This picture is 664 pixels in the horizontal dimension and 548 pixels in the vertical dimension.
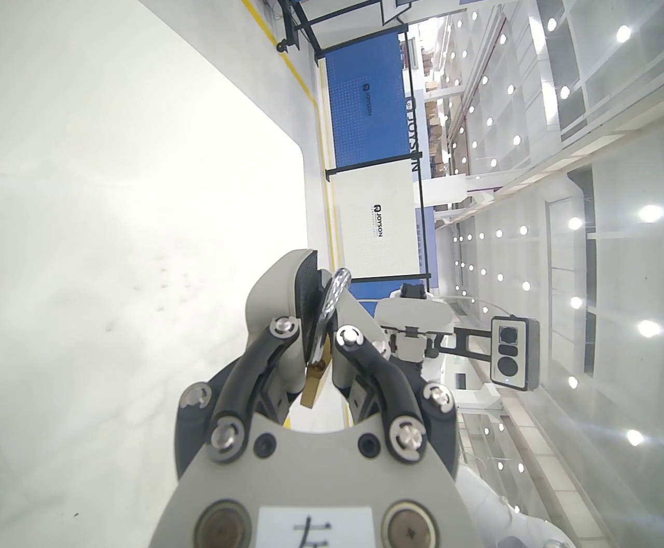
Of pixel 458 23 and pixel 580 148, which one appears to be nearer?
pixel 580 148

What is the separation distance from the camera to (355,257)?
316.1cm

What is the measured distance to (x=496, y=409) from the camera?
7.45m

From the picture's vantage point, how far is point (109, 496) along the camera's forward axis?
0.20m

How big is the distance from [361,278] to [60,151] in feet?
10.18

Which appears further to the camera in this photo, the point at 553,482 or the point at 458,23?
the point at 458,23

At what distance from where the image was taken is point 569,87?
5.53 m

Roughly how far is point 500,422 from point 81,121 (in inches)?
414.33

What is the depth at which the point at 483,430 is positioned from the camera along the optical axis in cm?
763.6

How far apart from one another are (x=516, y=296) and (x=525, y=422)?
4.15m

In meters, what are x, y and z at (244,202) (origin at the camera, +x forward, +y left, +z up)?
(0.401, 0.128, 0.117)

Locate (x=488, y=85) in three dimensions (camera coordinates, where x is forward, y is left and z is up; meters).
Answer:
(8.519, -6.051, 6.888)

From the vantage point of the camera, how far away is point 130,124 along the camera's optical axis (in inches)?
8.89

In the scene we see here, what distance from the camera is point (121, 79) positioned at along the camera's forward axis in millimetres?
213

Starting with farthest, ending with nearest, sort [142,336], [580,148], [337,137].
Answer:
[580,148]
[337,137]
[142,336]

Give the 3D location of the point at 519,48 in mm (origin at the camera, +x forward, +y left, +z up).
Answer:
(6571, -5780, 6671)

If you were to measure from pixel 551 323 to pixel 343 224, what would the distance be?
8.52 metres

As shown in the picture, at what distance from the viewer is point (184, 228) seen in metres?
0.29

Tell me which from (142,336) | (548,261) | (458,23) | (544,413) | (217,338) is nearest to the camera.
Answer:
(142,336)

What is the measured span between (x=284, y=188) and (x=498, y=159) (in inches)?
441.04

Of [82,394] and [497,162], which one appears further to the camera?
[497,162]

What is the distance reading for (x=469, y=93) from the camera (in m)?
9.27

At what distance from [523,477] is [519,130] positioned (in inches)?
406.44
